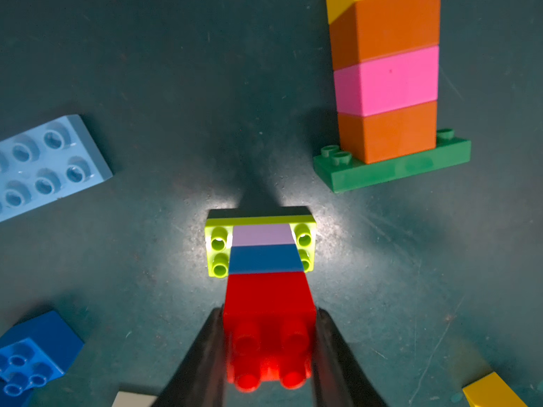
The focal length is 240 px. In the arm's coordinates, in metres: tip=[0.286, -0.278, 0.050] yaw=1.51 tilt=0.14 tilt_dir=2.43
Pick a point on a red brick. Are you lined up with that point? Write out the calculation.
Red brick: pixel (268, 306)
Spot straight below the gripper: (264, 262)
Gap right in the picture ≈ -0.001 m
Gap up in the picture ≈ 0.024 m, after correcting for the viewing angle (in raw pixels, the point is below the landing spot)
Picture right, in the arm's axes = (cos(yaw), sin(yaw)) = (cos(1.51), sin(1.51)) = (0.061, 0.998)
Picture up, in the arm's axes = (-sin(yaw), cos(yaw)) = (-0.998, 0.061)
Move = gap right × picture right + gap up × picture up = -0.001 × (0.061, 0.998) + 0.024 × (-0.998, 0.061) = (-0.024, 0.000) m
Goal = tip + move = (0.286, -0.278) + (-0.024, 0.000) = (0.262, -0.278) m
Distance to move = √((-0.024)² + 0.000²) = 0.024 m
Lined up (within 0.02 m)? 0.024 ≥ 0.02, so no
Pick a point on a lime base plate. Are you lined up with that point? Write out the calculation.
Lime base plate: pixel (218, 241)
Spot straight below the gripper: (264, 262)
Gap right in the picture ≈ -0.023 m
Gap up in the picture ≈ 0.017 m
Picture right, in the arm's axes = (cos(yaw), sin(yaw)) = (cos(1.51), sin(1.51)) = (0.061, 0.998)
Picture up, in the arm's axes = (-sin(yaw), cos(yaw)) = (-0.998, 0.061)
Move = gap right × picture right + gap up × picture up = -0.023 × (0.061, 0.998) + 0.017 × (-0.998, 0.061) = (-0.018, -0.022) m
Goal = tip + move = (0.286, -0.278) + (-0.018, -0.022) = (0.268, -0.300) m
Distance to move = √((-0.018)² + (-0.022)²) = 0.028 m
Lined up (within 0.02 m)? 0.028 ≥ 0.02, so no
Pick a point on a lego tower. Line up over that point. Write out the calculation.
Lego tower: pixel (265, 257)
Spot straight below the gripper: (264, 262)
Gap right in the picture ≈ -0.002 m
Gap up in the picture ≈ 0.025 m
Picture right, in the arm's axes = (cos(yaw), sin(yaw)) = (cos(1.51), sin(1.51)) = (0.061, 0.998)
Picture up, in the arm's axes = (-sin(yaw), cos(yaw)) = (-0.998, 0.061)
Move = gap right × picture right + gap up × picture up = -0.002 × (0.061, 0.998) + 0.025 × (-0.998, 0.061) = (-0.025, 0.000) m
Goal = tip + move = (0.286, -0.278) + (-0.025, 0.000) = (0.261, -0.278) m
Distance to move = √((-0.025)² + 0.000²) = 0.025 m
Lined up before moving (within 0.02 m)? 0.025 ≥ 0.02, so no
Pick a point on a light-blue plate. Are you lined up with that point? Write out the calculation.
Light-blue plate: pixel (23, 168)
Spot straight below the gripper: (264, 262)
Gap right in the picture ≈ -0.100 m
Gap up in the picture ≈ 0.055 m
Picture right, in the arm's axes = (cos(yaw), sin(yaw)) = (cos(1.51), sin(1.51)) = (0.061, 0.998)
Picture up, in the arm's axes = (-sin(yaw), cos(yaw)) = (-0.998, 0.061)
Move = gap right × picture right + gap up × picture up = -0.100 × (0.061, 0.998) + 0.055 × (-0.998, 0.061) = (-0.061, -0.096) m
Goal = tip + move = (0.286, -0.278) + (-0.061, -0.096) = (0.225, -0.374) m
Distance to move = √((-0.061)² + (-0.096)²) = 0.114 m
Lined up (within 0.02 m)? 0.114 ≥ 0.02, so no
